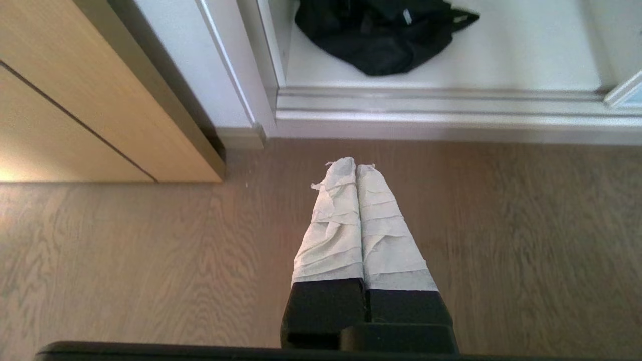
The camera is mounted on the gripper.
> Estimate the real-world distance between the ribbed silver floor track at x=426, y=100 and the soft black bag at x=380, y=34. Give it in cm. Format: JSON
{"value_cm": 17.6}
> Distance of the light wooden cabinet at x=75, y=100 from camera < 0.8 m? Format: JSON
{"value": true}
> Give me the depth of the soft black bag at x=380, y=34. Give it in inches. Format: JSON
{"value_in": 26.4}
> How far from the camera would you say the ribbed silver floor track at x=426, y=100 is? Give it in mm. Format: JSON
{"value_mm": 731}
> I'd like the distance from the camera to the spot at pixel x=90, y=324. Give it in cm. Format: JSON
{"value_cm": 64.0}
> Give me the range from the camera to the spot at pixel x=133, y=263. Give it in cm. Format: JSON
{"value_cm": 68.2}
